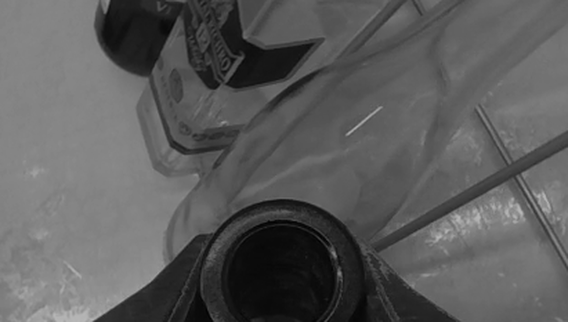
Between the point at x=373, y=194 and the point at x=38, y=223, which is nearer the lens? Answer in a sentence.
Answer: Of the point at x=38, y=223 and the point at x=373, y=194, the one in front from the camera's view is the point at x=373, y=194.
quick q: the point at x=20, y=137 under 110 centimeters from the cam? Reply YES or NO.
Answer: YES
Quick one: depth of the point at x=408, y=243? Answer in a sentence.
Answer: From the viewpoint of this photo, the point at x=408, y=243 is 38.8 centimeters away.
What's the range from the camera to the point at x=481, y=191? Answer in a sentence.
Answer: From the lens, the point at x=481, y=191 is about 23.5 centimeters away.
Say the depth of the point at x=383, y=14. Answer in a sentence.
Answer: In this image, the depth of the point at x=383, y=14 is roughly 26.0 centimeters.
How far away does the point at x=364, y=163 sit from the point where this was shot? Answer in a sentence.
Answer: From the look of it, the point at x=364, y=163 is 24.1 centimeters from the camera.
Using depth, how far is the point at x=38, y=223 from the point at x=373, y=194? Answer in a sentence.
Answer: As the crow flies, the point at x=38, y=223 to the point at x=373, y=194 is 30.4 centimeters.
